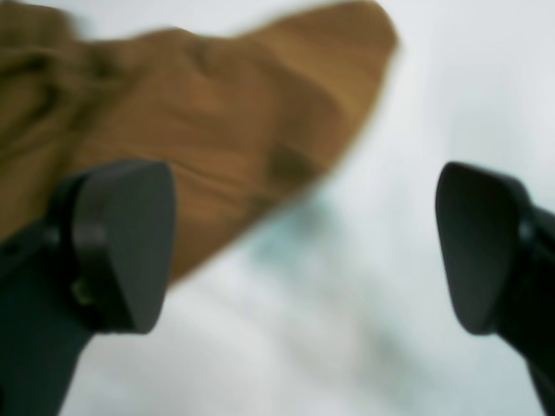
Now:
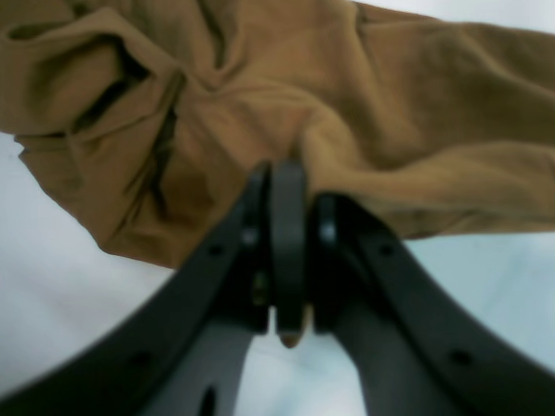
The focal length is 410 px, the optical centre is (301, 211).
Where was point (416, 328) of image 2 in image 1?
on the gripper
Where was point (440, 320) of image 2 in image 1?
on the gripper
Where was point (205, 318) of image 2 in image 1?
on the gripper
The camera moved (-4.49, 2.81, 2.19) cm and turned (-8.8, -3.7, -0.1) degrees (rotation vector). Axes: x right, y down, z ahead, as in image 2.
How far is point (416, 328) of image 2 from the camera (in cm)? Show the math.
Match in image 1: it moves with the camera, so can't triangulate
Depth: about 6.4 cm
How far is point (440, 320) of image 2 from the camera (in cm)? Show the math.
Match in image 1: it moves with the camera, so can't triangulate
Depth: about 6.6 cm
